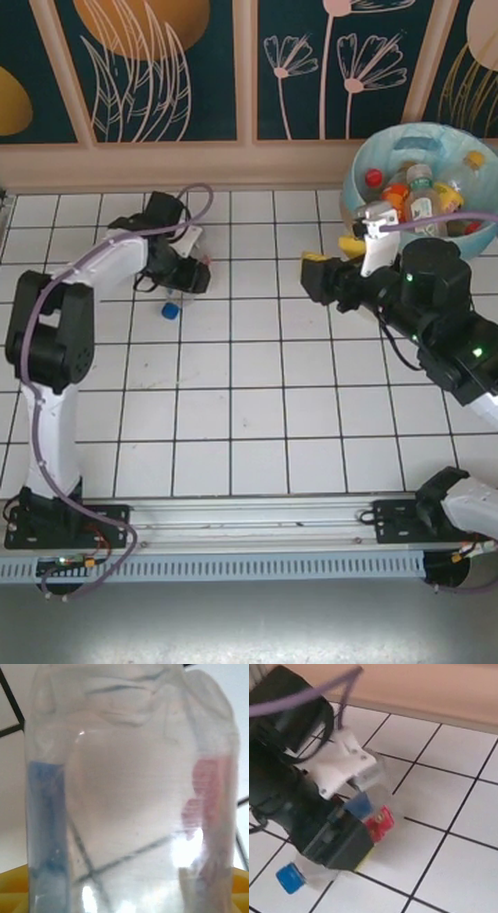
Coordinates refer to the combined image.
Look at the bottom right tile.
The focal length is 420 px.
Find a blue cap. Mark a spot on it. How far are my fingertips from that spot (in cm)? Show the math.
Where the fingertips would meet: pixel (372, 904), depth ≈ 9.3 cm
Blue cap: pixel (288, 878), depth ≈ 46.2 cm
Ahead = object depth − fingertip depth = 46.2 − 9.3 = 36.9 cm
Right of the fingertips ≈ -8.4 cm
Down from the fingertips ≈ 10.8 cm
Distance = √(ahead² + right² + down²) = √(36.9² + (-8.4)² + 10.8²) = 39.4 cm
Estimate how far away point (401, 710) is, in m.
0.756
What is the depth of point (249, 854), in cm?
58.6
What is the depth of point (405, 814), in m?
0.576
